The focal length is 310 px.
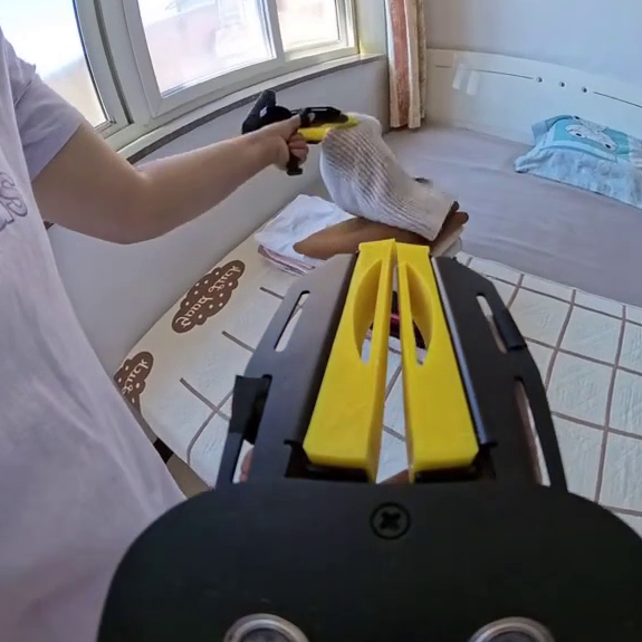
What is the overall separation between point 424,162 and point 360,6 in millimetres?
1354

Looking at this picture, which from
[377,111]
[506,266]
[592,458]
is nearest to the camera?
[592,458]

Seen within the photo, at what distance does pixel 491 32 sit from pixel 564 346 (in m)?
2.202

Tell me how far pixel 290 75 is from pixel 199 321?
54.14 inches

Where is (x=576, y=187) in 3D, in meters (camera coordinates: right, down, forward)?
(1.401, -0.741, 1.203)

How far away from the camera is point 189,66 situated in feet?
3.605

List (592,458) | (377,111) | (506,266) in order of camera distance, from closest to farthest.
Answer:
1. (592,458)
2. (506,266)
3. (377,111)

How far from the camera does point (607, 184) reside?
1.092 meters

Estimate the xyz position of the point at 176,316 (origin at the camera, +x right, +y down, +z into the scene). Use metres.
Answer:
(-0.580, -0.007, 1.205)

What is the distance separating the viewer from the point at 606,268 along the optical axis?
86.7 centimetres

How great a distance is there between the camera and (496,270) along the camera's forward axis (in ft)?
3.127

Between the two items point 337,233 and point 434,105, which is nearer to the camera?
point 337,233

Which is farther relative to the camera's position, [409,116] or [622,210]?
[409,116]

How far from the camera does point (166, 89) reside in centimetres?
108.8

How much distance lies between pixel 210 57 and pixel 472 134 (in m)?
1.800

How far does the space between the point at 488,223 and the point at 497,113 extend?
4.199ft

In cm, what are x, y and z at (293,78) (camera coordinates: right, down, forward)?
(-22.0, -122.5, 130.9)

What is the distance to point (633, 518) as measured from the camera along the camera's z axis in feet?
1.225

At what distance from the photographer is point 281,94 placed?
1.299 m

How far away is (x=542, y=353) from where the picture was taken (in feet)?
2.346

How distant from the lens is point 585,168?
3.806ft

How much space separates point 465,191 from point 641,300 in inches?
39.54
